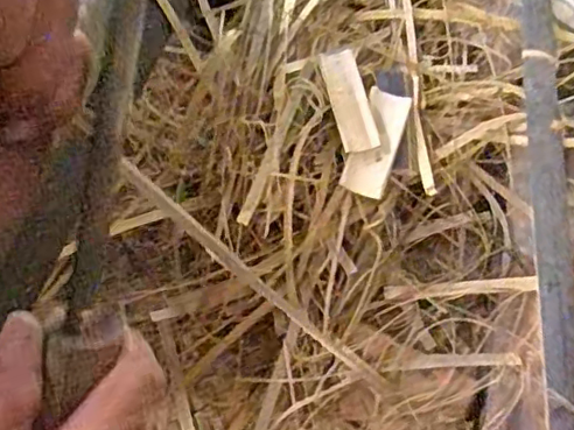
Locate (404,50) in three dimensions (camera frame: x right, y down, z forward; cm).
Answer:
(16.0, -22.4, 90.0)

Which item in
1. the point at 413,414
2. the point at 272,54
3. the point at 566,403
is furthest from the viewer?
the point at 272,54

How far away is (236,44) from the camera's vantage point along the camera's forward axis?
88.6 cm

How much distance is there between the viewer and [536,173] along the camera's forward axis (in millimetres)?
886

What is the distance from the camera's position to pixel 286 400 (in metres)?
0.793

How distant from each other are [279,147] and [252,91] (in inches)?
3.70

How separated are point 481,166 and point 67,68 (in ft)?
2.473

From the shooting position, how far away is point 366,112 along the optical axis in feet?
2.728

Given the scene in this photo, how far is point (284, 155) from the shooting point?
820mm

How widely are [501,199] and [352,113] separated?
243 millimetres

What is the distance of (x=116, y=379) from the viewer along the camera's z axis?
25.6 centimetres

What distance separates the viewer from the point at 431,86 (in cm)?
92.2

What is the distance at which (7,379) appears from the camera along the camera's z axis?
0.247 metres

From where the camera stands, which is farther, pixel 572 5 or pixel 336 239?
pixel 572 5

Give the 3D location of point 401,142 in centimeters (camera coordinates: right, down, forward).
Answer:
(14.7, -9.2, 84.4)

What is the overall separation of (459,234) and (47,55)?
74.7cm

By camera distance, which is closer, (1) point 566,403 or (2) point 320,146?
(1) point 566,403

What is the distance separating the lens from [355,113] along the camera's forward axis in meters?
0.834

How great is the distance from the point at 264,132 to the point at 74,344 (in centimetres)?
59.8

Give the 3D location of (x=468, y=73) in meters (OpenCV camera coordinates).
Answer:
(0.254, -0.197, 0.923)

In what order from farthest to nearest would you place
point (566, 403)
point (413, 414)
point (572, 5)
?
point (572, 5) > point (413, 414) > point (566, 403)

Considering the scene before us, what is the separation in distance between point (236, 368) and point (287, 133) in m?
0.301

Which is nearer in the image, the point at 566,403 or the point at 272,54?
the point at 566,403
